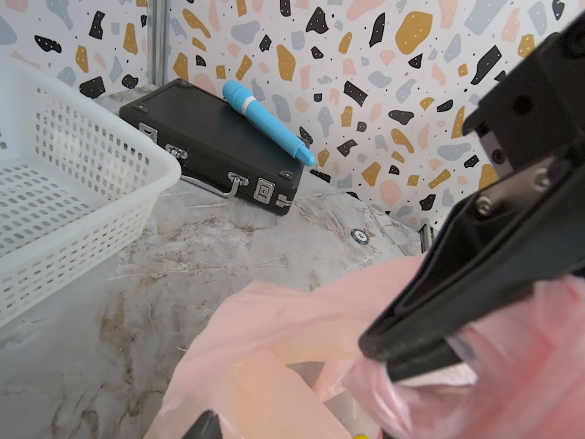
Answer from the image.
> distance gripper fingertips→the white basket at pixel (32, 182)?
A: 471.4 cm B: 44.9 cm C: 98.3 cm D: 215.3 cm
B
